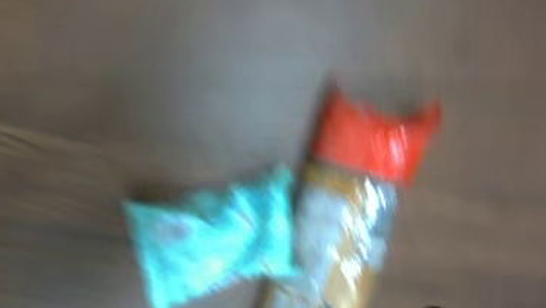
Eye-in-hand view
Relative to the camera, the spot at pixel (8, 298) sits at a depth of 34.7 centimetres.
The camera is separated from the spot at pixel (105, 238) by 35.8 centimetres.
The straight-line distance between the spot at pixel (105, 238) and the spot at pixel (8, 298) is 9.2 centimetres.
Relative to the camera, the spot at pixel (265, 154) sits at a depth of 37.8 centimetres.
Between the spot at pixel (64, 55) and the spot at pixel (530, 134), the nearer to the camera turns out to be the spot at pixel (64, 55).
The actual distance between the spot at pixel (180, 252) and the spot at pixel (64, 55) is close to 17.1 centimetres.
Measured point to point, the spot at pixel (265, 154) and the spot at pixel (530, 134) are 21.8 centimetres apart.
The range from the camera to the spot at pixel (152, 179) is 36.1 centimetres.
